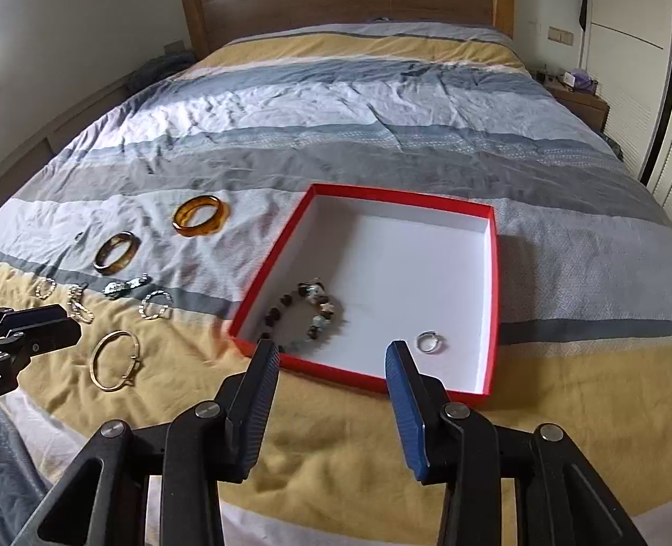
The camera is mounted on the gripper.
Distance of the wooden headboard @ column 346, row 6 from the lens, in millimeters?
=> ~1267mm
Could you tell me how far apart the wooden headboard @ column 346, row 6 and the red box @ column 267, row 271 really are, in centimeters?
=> ~169.0cm
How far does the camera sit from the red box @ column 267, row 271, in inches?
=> ~11.7in
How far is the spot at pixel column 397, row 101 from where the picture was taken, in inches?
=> ~26.3in
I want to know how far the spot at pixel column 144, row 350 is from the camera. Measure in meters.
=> ~0.278m
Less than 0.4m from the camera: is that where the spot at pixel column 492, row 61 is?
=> no
